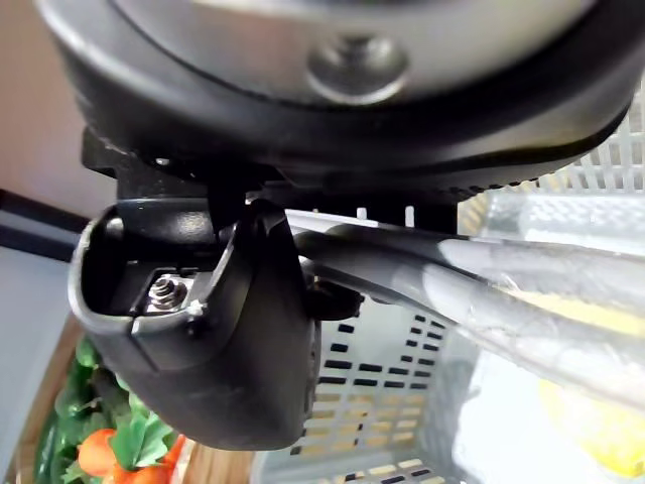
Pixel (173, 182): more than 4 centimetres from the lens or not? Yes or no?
Yes.
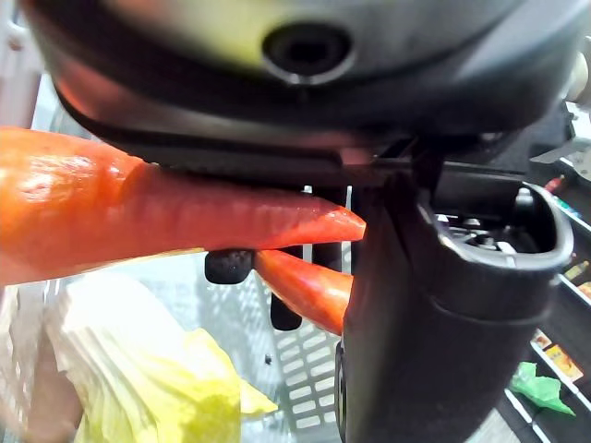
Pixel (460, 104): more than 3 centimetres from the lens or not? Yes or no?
Yes.
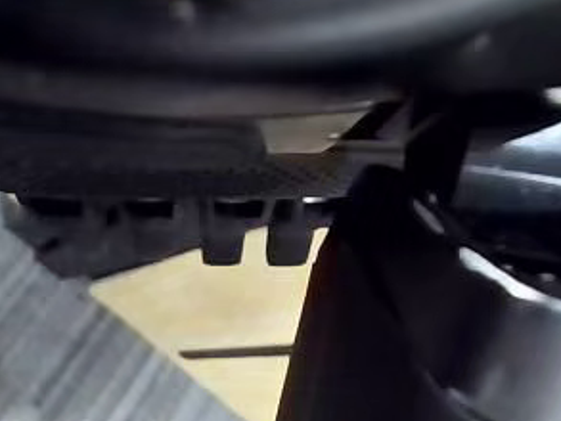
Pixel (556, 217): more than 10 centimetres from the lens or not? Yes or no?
No.
